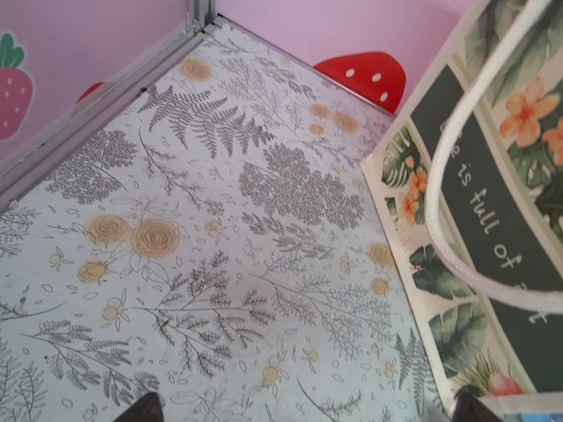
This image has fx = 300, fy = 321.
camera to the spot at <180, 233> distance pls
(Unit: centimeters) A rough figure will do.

Roughly 30 cm

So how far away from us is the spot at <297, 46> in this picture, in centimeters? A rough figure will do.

Roughly 51 cm

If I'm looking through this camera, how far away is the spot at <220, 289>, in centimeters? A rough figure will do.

Roughly 28 cm

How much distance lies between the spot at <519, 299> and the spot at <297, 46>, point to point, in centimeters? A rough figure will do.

Roughly 48 cm

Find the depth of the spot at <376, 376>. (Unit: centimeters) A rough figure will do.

Roughly 26 cm

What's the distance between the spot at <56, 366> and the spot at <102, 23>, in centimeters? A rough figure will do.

Roughly 35 cm

